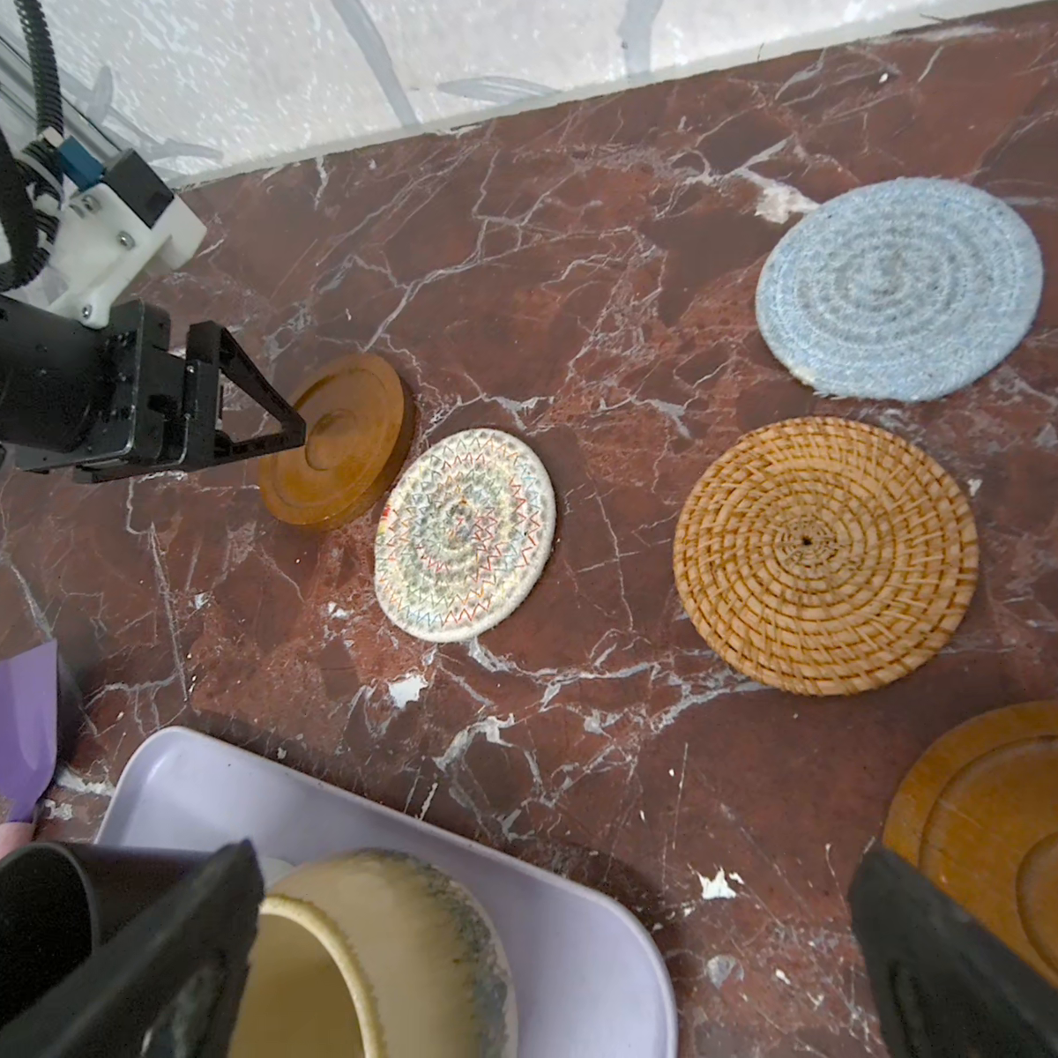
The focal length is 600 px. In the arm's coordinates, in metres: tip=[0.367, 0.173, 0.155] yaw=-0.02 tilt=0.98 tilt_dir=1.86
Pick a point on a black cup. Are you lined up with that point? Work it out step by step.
Black cup: pixel (60, 897)
Going straight down, the gripper lands at: (705, 852)
Error right in the image ~ -0.224 m
Error up in the image ~ -0.013 m
Image right, in the arm's axes = (cos(yaw), sin(yaw)) = (cos(-0.02), sin(-0.02)) = (1.000, -0.020)
Image up, in the arm's axes = (-sin(yaw), cos(yaw)) = (0.020, 1.000)
Move = error right * image right + error up * image up = -0.224 * (1.000, -0.020) + (-0.013) * (0.020, 1.000) = (-0.224, -0.009) m
New position = tip + move = (0.367, 0.173) + (-0.224, -0.009) = (0.143, 0.164) m
Distance to move = sqrt((-0.224)**2 + (-0.009)**2) = 0.224 m
Lined up (within 0.02 m)? 0.224 >= 0.02, so no
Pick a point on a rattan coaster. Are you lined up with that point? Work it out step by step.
Rattan coaster: pixel (824, 534)
Going straight down, the gripper lands at: (705, 852)
Error right in the image ~ 0.060 m
Error up in the image ~ 0.103 m
Image right, in the arm's axes = (cos(yaw), sin(yaw)) = (cos(-0.02), sin(-0.02)) = (1.000, -0.020)
Image up, in the arm's axes = (-sin(yaw), cos(yaw)) = (0.020, 1.000)
Move = error right * image right + error up * image up = 0.060 * (1.000, -0.020) + 0.103 * (0.020, 1.000) = (0.062, 0.102) m
New position = tip + move = (0.367, 0.173) + (0.062, 0.102) = (0.429, 0.275) m
Distance to move = sqrt(0.062**2 + 0.102**2) = 0.119 m
Lined up (within 0.02 m)? 0.119 >= 0.02, so no
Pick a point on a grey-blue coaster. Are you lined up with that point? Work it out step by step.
Grey-blue coaster: pixel (900, 284)
Going straight down, the gripper lands at: (705, 852)
Error right in the image ~ 0.109 m
Error up in the image ~ 0.202 m
Image right, in the arm's axes = (cos(yaw), sin(yaw)) = (cos(-0.02), sin(-0.02)) = (1.000, -0.020)
Image up, in the arm's axes = (-sin(yaw), cos(yaw)) = (0.020, 1.000)
Move = error right * image right + error up * image up = 0.109 * (1.000, -0.020) + 0.202 * (0.020, 1.000) = (0.113, 0.200) m
New position = tip + move = (0.367, 0.173) + (0.113, 0.200) = (0.480, 0.373) m
Distance to move = sqrt(0.113**2 + 0.200**2) = 0.230 m
Lined up (within 0.02 m)? 0.230 >= 0.02, so no
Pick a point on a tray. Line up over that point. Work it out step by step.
Tray: pixel (201, 795)
Going straight down, the gripper lands at: (705, 852)
Error right in the image ~ -0.258 m
Error up in the image ~ 0.025 m
Image right, in the arm's axes = (cos(yaw), sin(yaw)) = (cos(-0.02), sin(-0.02)) = (1.000, -0.020)
Image up, in the arm's axes = (-sin(yaw), cos(yaw)) = (0.020, 1.000)
Move = error right * image right + error up * image up = -0.258 * (1.000, -0.020) + 0.025 * (0.020, 1.000) = (-0.258, 0.030) m
New position = tip + move = (0.367, 0.173) + (-0.258, 0.030) = (0.109, 0.203) m
Distance to move = sqrt((-0.258)**2 + 0.030**2) = 0.260 m
Lined up before the move (within 0.02 m)? 0.260 >= 0.02, so no
